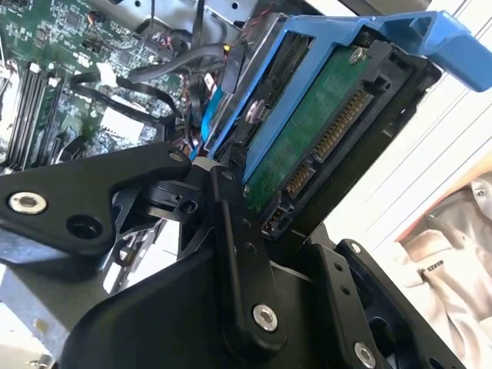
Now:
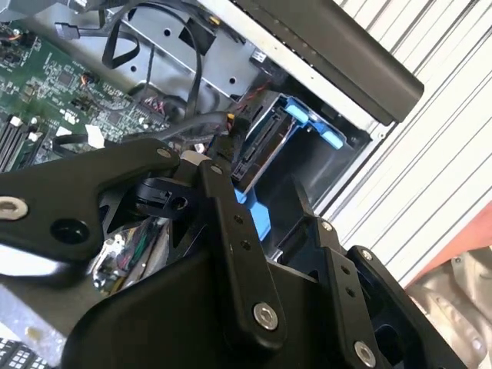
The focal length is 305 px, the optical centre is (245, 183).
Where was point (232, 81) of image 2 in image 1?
[235, 6]
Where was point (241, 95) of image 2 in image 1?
[245, 21]
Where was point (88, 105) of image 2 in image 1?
[98, 46]
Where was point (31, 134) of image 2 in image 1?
[50, 79]
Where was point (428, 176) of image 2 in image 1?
[450, 99]
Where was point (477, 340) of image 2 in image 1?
out of view
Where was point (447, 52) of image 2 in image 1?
out of view
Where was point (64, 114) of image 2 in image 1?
[77, 57]
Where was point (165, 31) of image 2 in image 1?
out of view
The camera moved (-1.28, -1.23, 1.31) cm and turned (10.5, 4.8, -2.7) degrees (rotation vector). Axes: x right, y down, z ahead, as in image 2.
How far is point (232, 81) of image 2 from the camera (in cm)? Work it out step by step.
In image 1: (235, 6)
Lens distortion: small
Without the rotation = (235, 6) rotated by (-10.5, -4.8, 2.7) degrees = (218, 73)
Parallax in x = 218 - 232 = -14 px
Pixels from centre = 218 - 245 = -27 px
Depth = (focal length * move right - pixels from centre * move ahead) / parallax = (305 * (-1.28) - (-27) * 1.31) / (-14) = (-390.4 - (-35.37)) / (-14) = -355.03 / (-14) = 25.4 cm
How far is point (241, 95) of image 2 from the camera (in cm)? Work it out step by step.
In image 1: (245, 21)
Lens distortion: small
Without the rotation = (245, 21) rotated by (-10.5, -4.8, 2.7) degrees = (226, 86)
Parallax in x = 226 - 241 = -15 px
Pixels from centre = 226 - 245 = -19 px
Depth = (focal length * move right - pixels from centre * move ahead) / parallax = (305 * (-1.28) - (-19) * 1.31) / (-15) = (-390.4 - (-24.89)) / (-15) = -365.51 / (-15) = 24.4 cm
